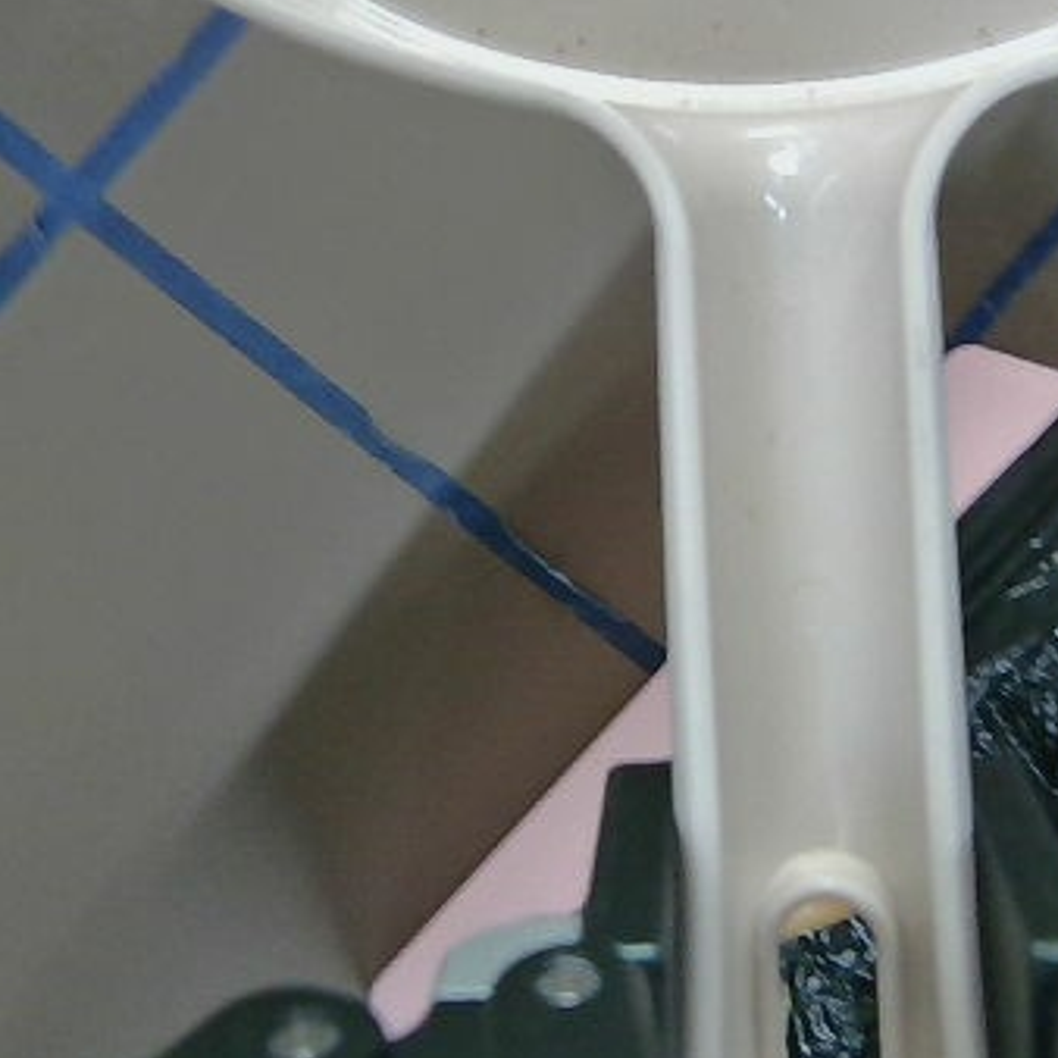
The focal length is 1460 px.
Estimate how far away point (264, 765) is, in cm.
44.0
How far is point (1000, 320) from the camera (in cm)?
47.0
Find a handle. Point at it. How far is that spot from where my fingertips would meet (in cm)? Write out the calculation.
Where the fingertips would meet: at (811, 849), depth ≈ 16.0 cm
Handle: at (806, 464), depth ≈ 14.6 cm
Ahead = object depth - fingertip depth = 14.6 - 16.0 = -1.4 cm
Right of the fingertips ≈ -0.2 cm
Down from the fingertips ≈ -4.4 cm
Distance = √(ahead² + right² + down²) = √((-1.4)² + (-0.2)² + (-4.4)²) = 4.6 cm
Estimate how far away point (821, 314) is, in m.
0.15
